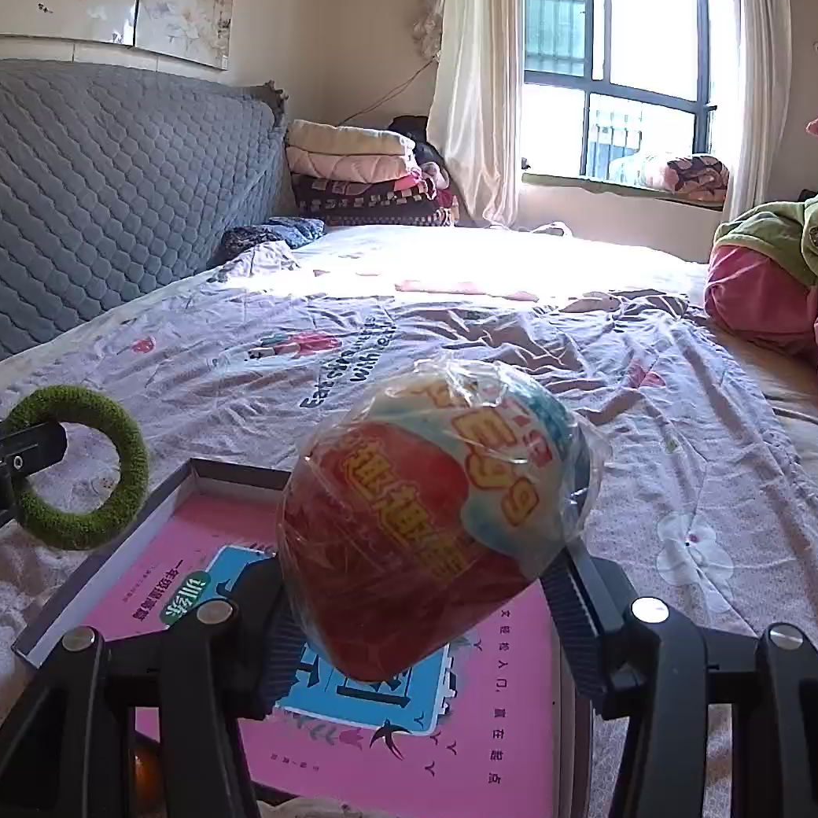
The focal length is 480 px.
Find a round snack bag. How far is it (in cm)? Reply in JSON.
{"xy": [423, 508], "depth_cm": 7.7}
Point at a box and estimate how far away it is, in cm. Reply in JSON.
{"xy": [476, 742], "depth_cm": 18.6}
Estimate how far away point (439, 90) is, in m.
2.251
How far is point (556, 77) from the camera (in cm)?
280.6
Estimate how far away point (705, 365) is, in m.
0.564
